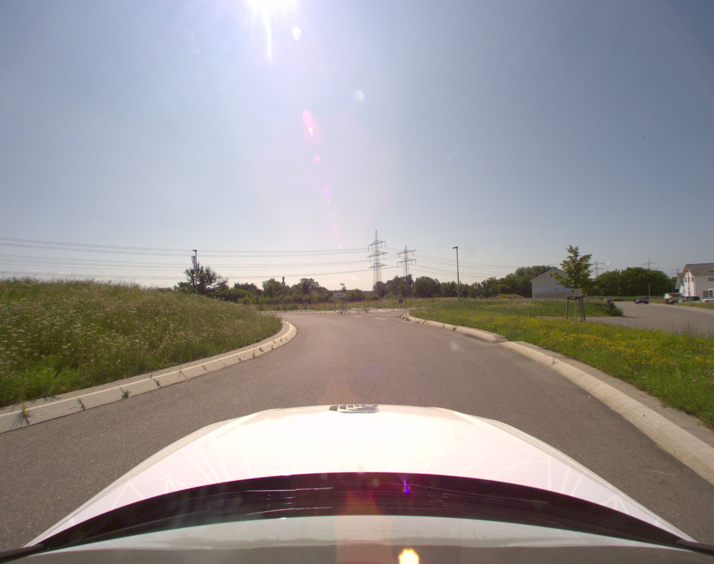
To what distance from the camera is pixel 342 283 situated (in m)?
42.0

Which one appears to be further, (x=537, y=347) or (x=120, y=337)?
(x=537, y=347)

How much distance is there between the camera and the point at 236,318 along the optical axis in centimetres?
1126

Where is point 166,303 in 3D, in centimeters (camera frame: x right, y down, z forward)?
(-671, 74, 1034)

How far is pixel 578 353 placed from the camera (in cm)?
629

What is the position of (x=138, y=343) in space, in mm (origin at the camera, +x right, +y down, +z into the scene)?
(-4156, 1161, 5542)

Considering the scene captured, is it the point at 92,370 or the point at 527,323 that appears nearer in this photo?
the point at 92,370

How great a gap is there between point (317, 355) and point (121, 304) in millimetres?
6220

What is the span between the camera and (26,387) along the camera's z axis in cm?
406

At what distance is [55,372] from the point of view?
15.0 ft

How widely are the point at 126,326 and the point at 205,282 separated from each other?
196 feet

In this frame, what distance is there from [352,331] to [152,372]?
783cm

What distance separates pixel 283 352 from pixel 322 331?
14.9 feet

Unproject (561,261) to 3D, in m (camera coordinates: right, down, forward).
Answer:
(10.52, -1.02, 15.69)

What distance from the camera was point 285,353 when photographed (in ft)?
25.0

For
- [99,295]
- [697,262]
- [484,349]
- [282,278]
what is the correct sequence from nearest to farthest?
[484,349]
[99,295]
[282,278]
[697,262]

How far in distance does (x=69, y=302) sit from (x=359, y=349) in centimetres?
834

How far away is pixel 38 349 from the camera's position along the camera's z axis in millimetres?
5310

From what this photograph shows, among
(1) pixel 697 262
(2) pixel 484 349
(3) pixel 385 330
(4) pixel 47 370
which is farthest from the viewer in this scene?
(1) pixel 697 262

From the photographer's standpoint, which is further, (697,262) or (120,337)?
(697,262)

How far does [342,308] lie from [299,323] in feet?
42.6

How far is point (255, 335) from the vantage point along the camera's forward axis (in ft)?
31.2

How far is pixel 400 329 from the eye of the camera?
12936 mm
